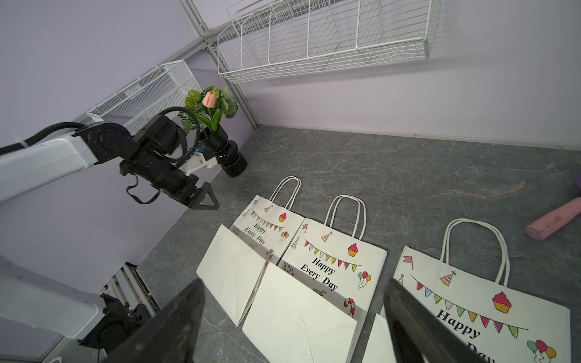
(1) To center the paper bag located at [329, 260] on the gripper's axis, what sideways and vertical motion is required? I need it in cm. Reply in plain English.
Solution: Shift 8.1 centimetres right and 26.7 centimetres down.
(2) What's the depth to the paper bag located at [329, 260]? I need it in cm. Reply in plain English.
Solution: Roughly 44.9 centimetres.
